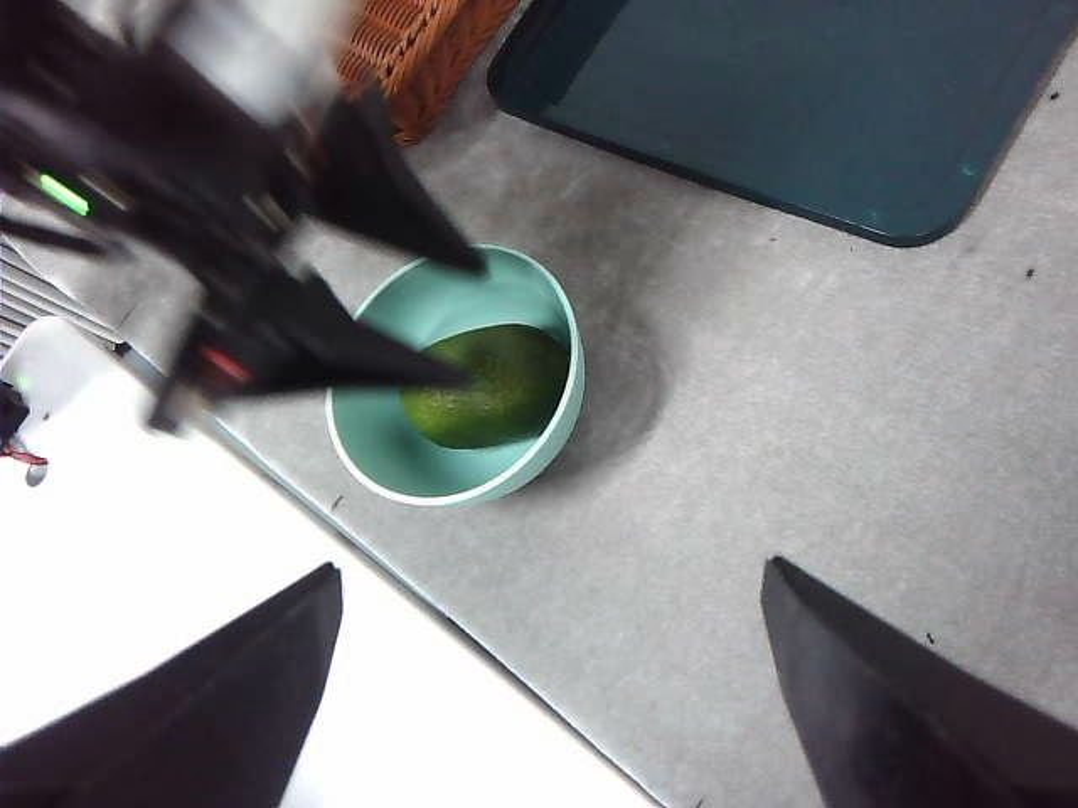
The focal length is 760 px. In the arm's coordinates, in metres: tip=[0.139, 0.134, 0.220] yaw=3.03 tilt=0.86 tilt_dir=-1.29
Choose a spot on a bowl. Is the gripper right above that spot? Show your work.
Bowl: pixel (381, 436)
Where the gripper would land: (757, 671)
Gap right in the image ≈ -0.153 m
Gap up in the image ≈ 0.101 m
Image right, in the arm's axes = (cos(yaw), sin(yaw)) = (cos(3.03), sin(3.03)) = (-0.994, 0.111)
Image up, in the arm's axes = (-sin(yaw), cos(yaw)) = (-0.111, -0.994)
Move = gap right * image right + gap up * image up = -0.153 * (-0.994, 0.111) + 0.101 * (-0.111, -0.994) = (0.141, -0.117) m
Target = tip + move = (0.139, 0.134) + (0.141, -0.117) = (0.280, 0.017) m
Length of the move = sqrt(0.141^2 + (-0.117)^2) = 0.183 m
Lined up (within 0.02 m)? 0.183 >= 0.02, so no
